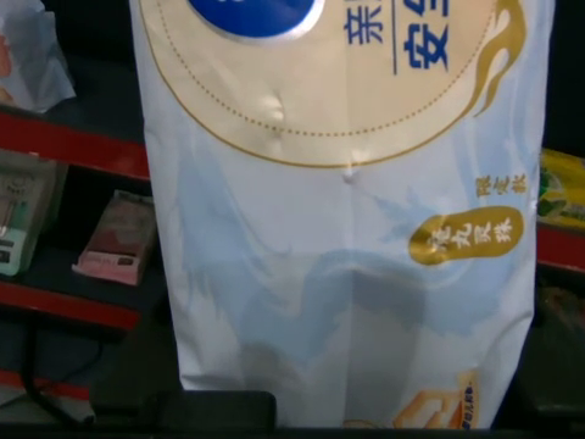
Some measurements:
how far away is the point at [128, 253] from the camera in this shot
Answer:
around 78.0 cm
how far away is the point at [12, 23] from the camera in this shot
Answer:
around 37.3 cm
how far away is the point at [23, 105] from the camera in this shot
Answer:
around 42.5 cm
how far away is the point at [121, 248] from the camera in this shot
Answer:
around 78.5 cm
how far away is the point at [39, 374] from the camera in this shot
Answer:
around 102.6 cm
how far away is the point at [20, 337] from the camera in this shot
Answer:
around 106.9 cm
